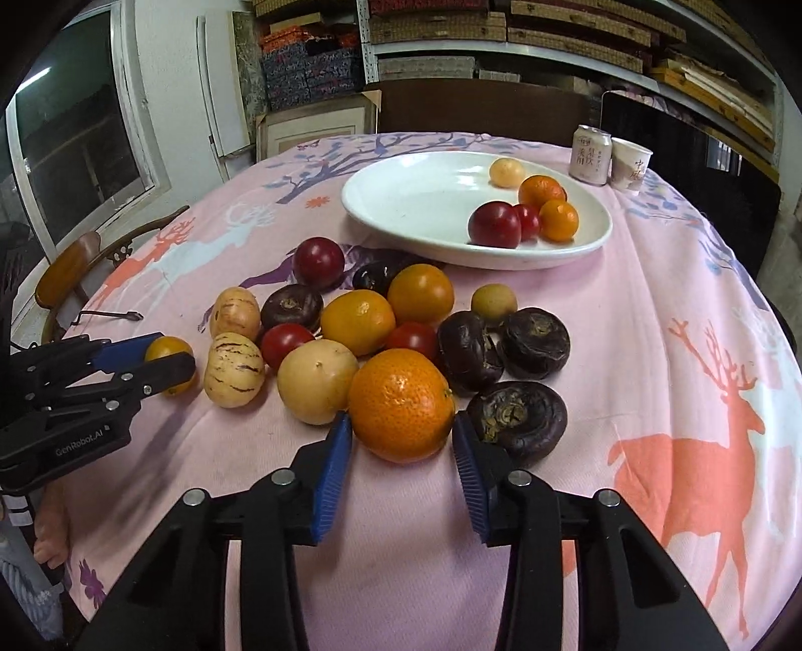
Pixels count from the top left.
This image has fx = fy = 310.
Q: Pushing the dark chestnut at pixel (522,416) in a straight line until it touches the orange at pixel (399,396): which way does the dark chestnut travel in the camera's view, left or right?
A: left
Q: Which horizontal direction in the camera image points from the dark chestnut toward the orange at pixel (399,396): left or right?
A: left
